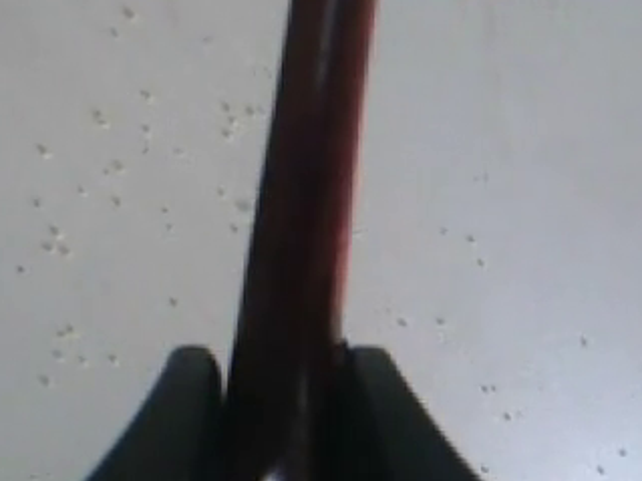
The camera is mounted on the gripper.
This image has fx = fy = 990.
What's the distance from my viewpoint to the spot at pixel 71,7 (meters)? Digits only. 0.214
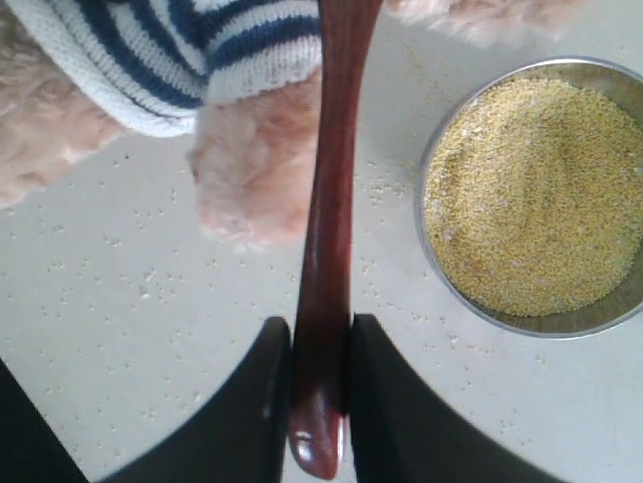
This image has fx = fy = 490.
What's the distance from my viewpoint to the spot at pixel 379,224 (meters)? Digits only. 0.308
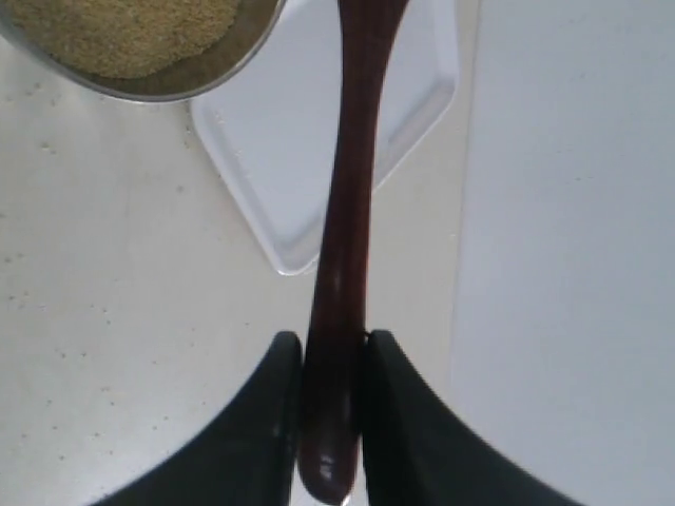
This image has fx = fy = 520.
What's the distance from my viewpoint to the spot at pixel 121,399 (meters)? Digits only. 0.334
